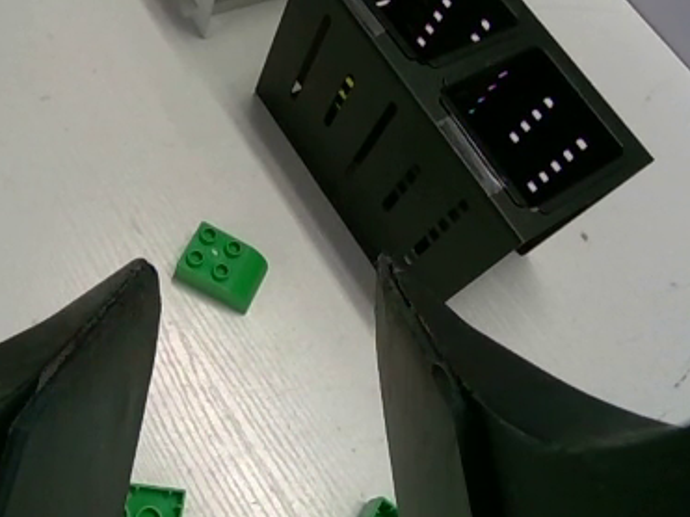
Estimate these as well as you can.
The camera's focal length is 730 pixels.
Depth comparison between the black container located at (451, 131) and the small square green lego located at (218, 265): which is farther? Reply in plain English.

Depth comparison of the black container located at (451, 131) and the small square green lego located at (218, 265): the farther is the small square green lego.

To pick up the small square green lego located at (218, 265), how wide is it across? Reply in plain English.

The real width of the small square green lego located at (218, 265) is roughly 4.7cm.

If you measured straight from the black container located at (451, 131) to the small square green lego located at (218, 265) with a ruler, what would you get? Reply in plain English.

As the crow flies, the black container located at (451, 131) to the small square green lego located at (218, 265) is 14.8cm.

